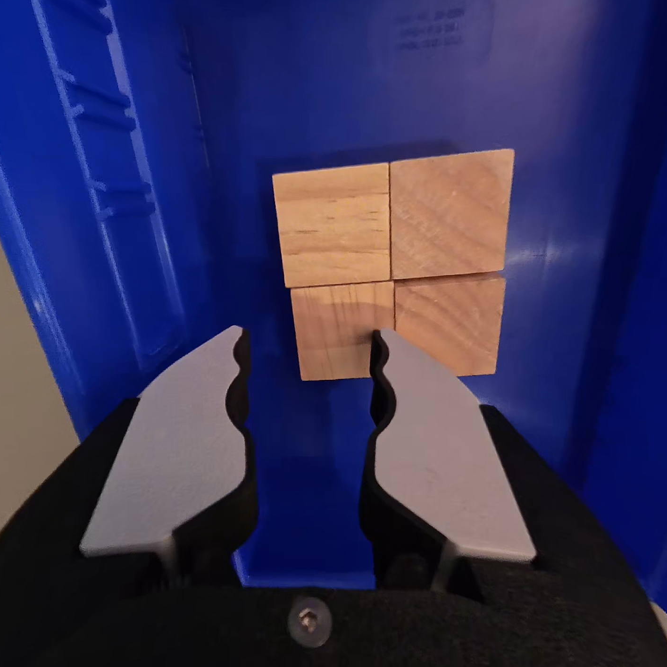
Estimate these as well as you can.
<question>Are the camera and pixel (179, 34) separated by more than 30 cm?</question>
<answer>no</answer>
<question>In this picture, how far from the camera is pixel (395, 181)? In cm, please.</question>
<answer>~12.9 cm</answer>
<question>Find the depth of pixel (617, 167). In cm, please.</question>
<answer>~16.3 cm</answer>
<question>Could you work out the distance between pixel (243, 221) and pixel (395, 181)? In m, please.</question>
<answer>~0.073 m</answer>
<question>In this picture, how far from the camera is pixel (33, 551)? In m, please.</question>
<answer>~0.055 m</answer>
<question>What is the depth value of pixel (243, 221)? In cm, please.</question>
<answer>~17.0 cm</answer>
